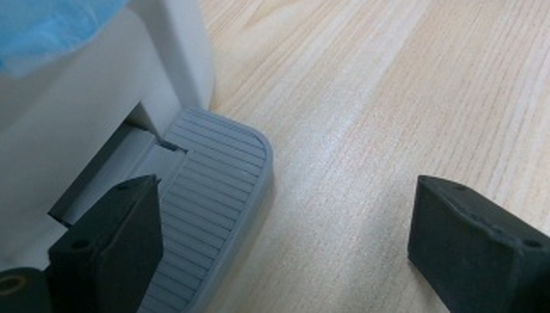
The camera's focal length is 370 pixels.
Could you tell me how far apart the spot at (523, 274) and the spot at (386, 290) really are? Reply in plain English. The estimated distance from the spot at (386, 290) to the spot at (523, 274) is 4.4 cm.
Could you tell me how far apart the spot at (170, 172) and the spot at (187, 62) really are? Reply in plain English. The estimated distance from the spot at (187, 62) to the spot at (170, 172) is 3.5 cm.
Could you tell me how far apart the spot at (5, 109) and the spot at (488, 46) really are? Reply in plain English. The estimated distance from the spot at (488, 46) to the spot at (5, 109) is 16.2 cm.
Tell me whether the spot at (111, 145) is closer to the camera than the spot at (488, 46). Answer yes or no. yes
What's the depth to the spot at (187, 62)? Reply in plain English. The spot at (187, 62) lies at roughly 11.7 cm from the camera.
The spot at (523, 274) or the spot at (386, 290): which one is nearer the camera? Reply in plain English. Comparing how far the spot at (523, 274) and the spot at (386, 290) are from the camera, the nearer is the spot at (523, 274).
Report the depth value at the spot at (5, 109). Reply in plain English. Seen from the camera, the spot at (5, 109) lies at a depth of 7.0 cm.
